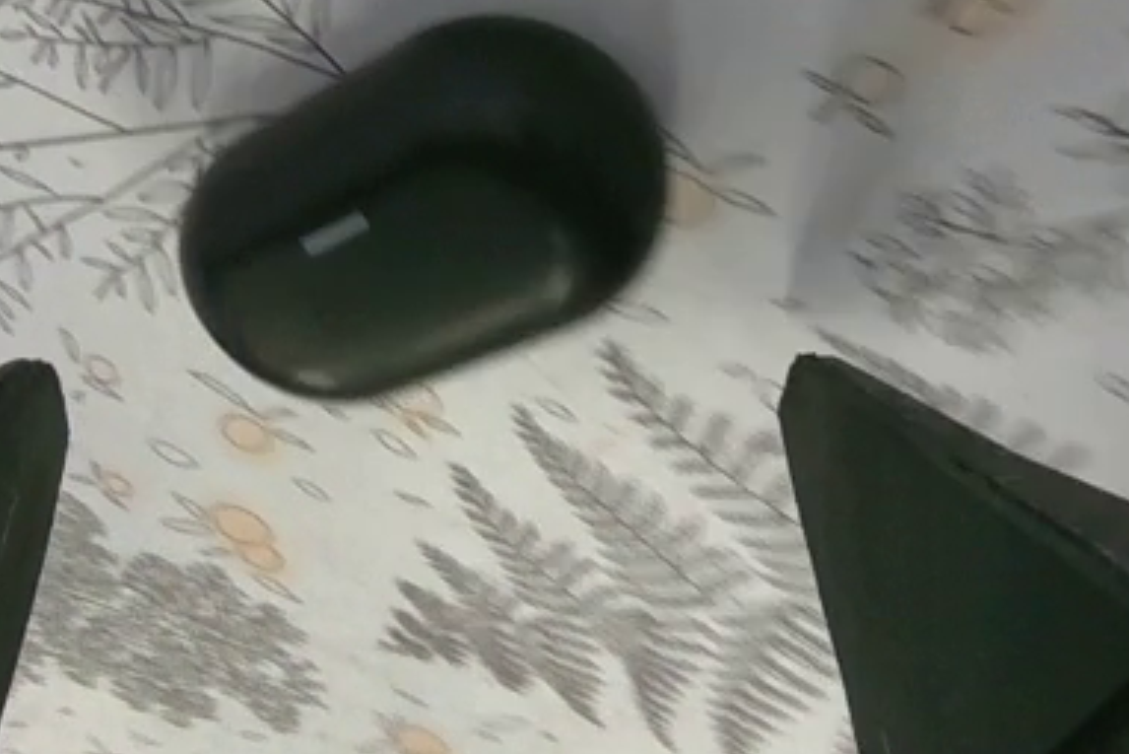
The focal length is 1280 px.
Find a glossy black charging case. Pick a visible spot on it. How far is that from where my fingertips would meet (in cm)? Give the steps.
Where the fingertips would meet: pixel (422, 388), depth ≈ 14.9 cm
Glossy black charging case: pixel (421, 223), depth ≈ 14.1 cm
Ahead = object depth - fingertip depth = 14.1 - 14.9 = -0.8 cm
Right of the fingertips ≈ 0.0 cm
Down from the fingertips ≈ -1.9 cm
Total distance = √(ahead² + right² + down²) = √((-0.8)² + 0.0² + (-1.9)²) = 2.1 cm
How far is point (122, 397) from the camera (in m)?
0.215
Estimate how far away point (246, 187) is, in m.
0.152
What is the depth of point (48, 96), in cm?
18.1
